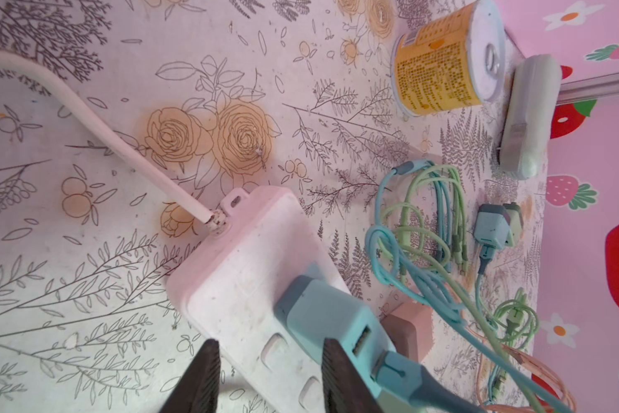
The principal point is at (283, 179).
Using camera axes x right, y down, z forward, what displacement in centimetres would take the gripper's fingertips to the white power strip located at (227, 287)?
(-2.0, -1.0, 3.6)
